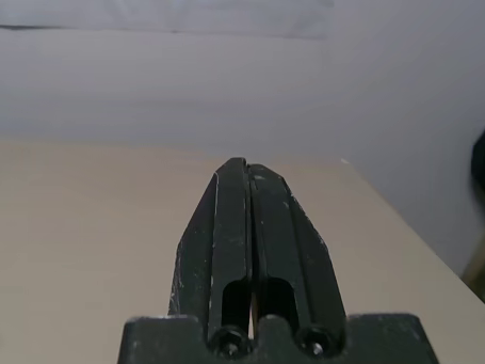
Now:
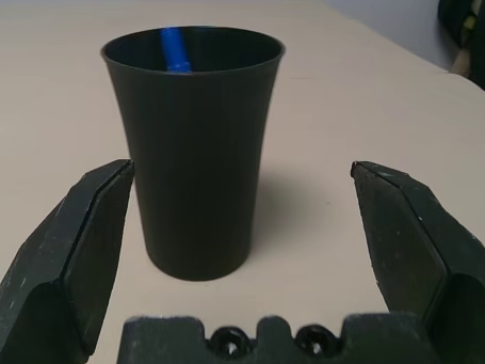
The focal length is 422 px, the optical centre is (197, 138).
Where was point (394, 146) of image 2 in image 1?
out of view
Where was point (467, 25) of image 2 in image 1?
out of view
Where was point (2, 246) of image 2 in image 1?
out of view
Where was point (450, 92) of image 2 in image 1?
out of view
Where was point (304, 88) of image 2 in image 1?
hidden
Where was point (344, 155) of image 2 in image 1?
out of view
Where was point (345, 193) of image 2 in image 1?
out of view
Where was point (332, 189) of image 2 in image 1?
out of view
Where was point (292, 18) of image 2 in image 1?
[321, 195]
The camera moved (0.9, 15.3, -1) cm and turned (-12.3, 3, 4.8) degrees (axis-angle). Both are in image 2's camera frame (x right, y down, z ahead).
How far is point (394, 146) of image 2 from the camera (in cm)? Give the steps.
Same point in image 1: out of view, so can't triangulate
Depth by eye ~ 34.3 cm
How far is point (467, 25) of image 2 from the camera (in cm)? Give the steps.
Same point in image 1: out of view, so can't triangulate
Depth by eye ~ 128.7 cm
